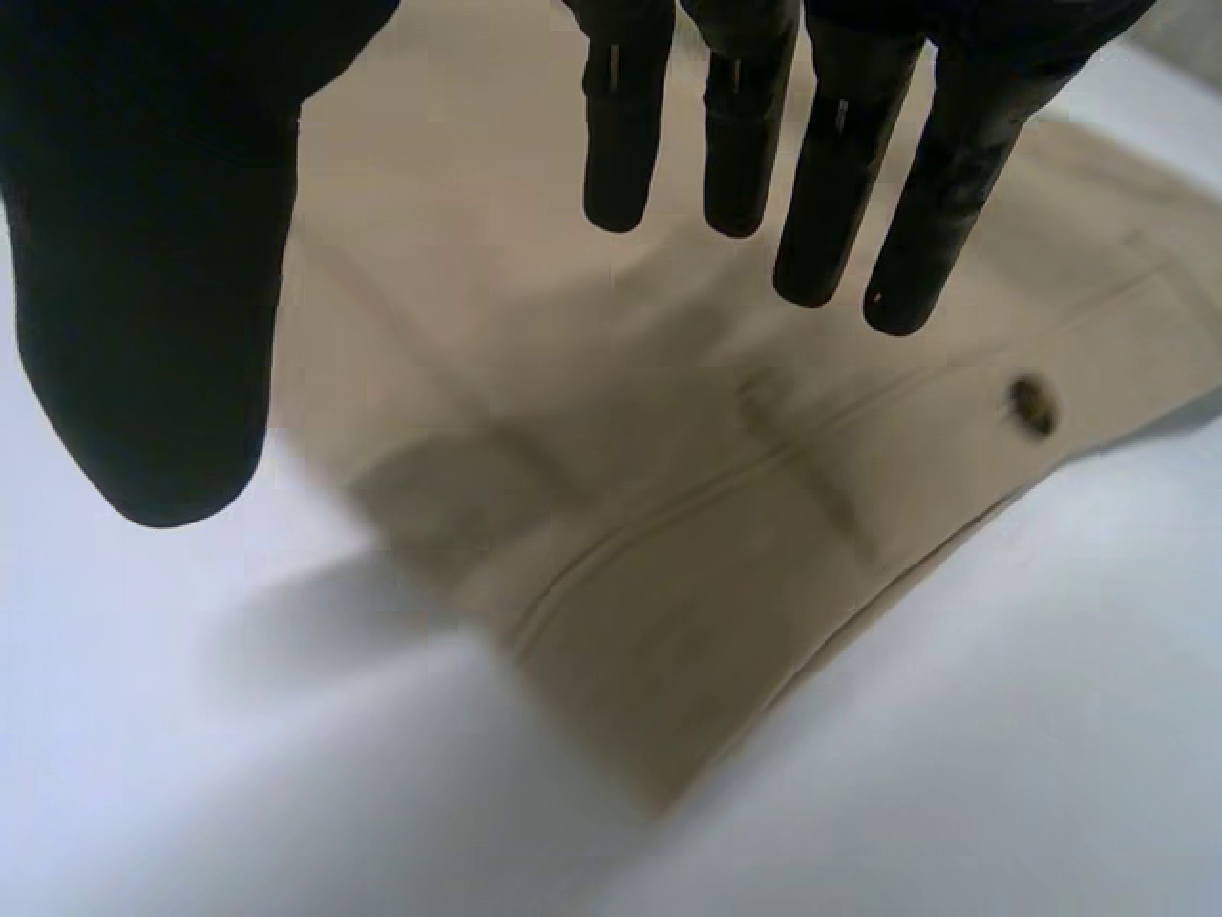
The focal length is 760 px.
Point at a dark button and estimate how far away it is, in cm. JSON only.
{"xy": [1032, 404], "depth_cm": 23.4}
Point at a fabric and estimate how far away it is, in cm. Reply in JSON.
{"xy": [631, 438], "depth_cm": 19.0}
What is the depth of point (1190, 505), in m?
0.226
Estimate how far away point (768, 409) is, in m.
0.204
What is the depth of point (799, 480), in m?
0.189
